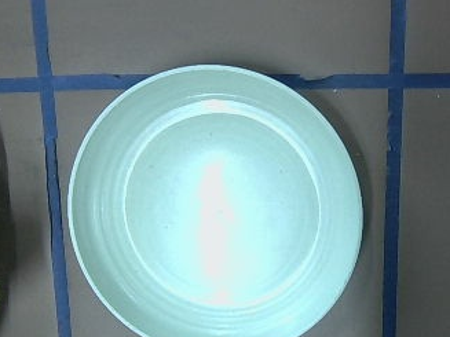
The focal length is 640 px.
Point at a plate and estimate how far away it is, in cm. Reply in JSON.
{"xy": [215, 194], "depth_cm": 43.9}
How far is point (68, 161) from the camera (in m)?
0.446
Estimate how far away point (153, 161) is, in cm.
43.5
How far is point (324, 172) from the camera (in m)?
0.427
